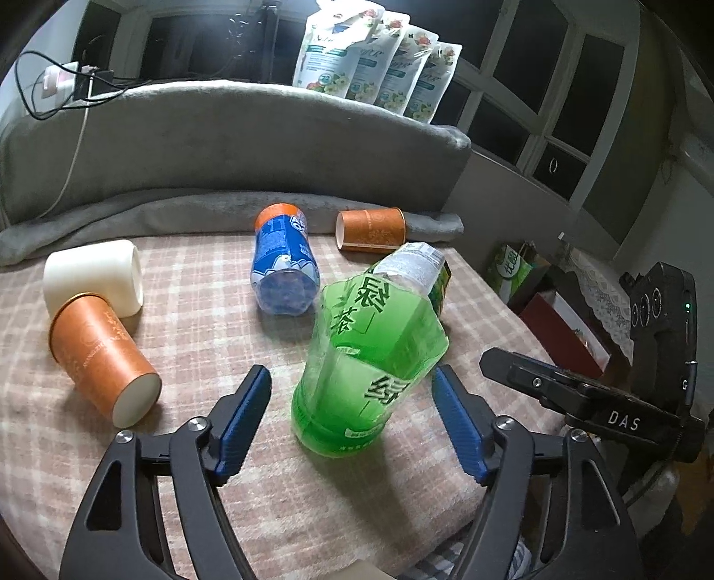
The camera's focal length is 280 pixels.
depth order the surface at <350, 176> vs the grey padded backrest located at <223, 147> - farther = The surface at <350, 176>
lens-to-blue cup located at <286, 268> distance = 8.7 inches
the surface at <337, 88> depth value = 14.7 inches
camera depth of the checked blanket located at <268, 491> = 5.5 inches
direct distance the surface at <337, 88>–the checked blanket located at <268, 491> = 21.3 inches
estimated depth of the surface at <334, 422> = 5.2 inches
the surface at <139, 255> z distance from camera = 10.1 inches
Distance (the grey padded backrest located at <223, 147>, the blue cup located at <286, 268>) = 8.5 inches
